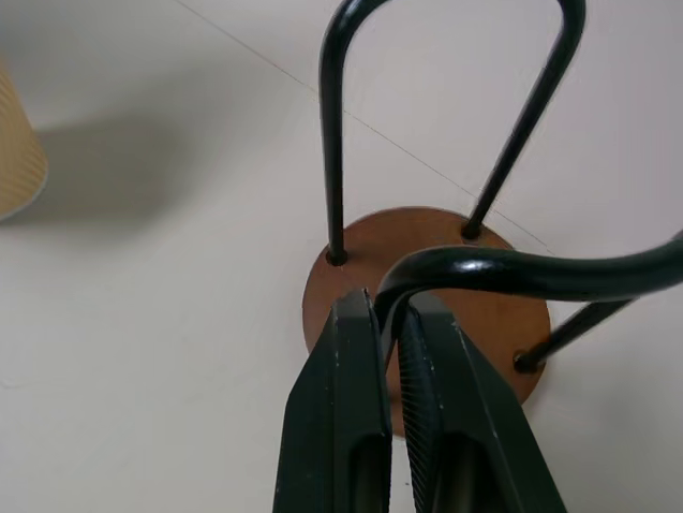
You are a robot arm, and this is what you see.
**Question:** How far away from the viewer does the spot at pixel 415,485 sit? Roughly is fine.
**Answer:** 0.07 m

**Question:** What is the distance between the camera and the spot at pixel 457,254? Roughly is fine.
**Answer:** 0.07 m

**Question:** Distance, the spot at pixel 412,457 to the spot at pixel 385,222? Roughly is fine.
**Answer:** 0.12 m

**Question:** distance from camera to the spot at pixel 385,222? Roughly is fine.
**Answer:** 0.19 m

